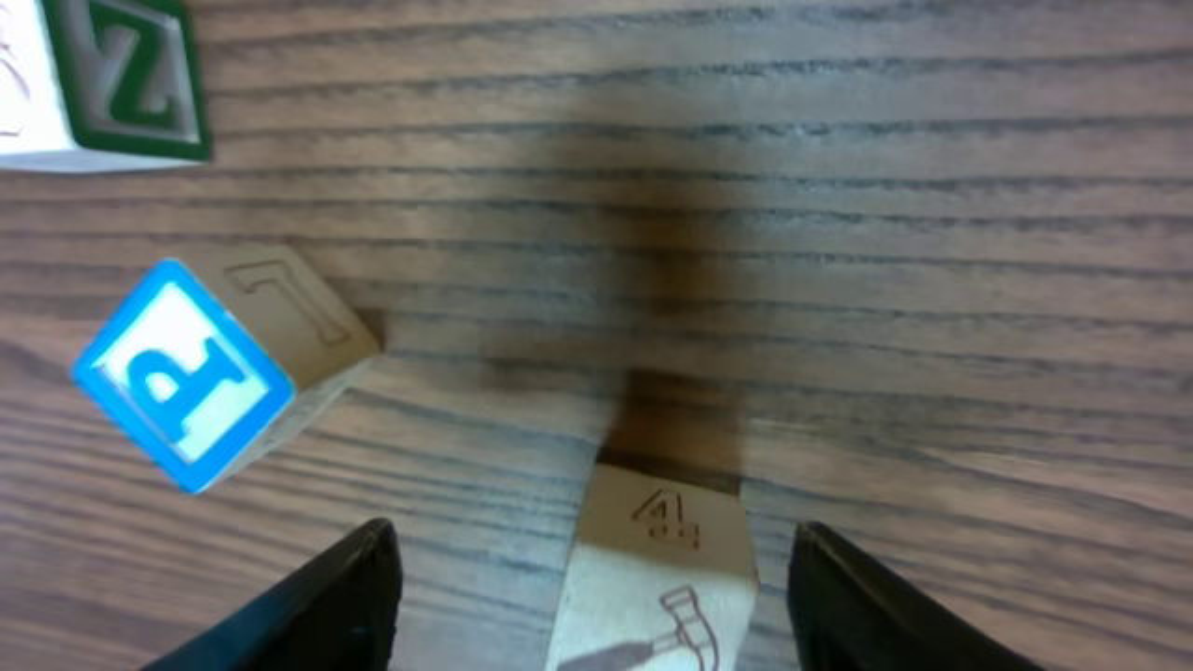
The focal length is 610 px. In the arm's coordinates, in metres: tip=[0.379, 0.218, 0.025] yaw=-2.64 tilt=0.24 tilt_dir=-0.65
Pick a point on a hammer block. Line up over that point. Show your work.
Hammer block: pixel (664, 558)
Where the gripper would land: (589, 554)
Offset right in the picture: about 0.012 m
Offset up in the picture: about 0.000 m
Picture right, in the arm's axes = (cos(yaw), sin(yaw)) = (cos(-2.64), sin(-2.64)) = (-0.877, -0.481)
Picture up, in the arm's axes = (-sin(yaw), cos(yaw)) = (0.481, -0.877)
Move = offset right * picture right + offset up * picture up = 0.012 * (-0.877, -0.481) + 0.000 * (0.481, -0.877) = (-0.011, -0.006) m
Goal = tip + move = (0.379, 0.218) + (-0.011, -0.006) = (0.368, 0.212) m
Distance to move = sqrt((-0.011)^2 + (-0.006)^2) = 0.013 m
Lined up to begin with (within 0.02 m)? 0.013 < 0.02, so yes
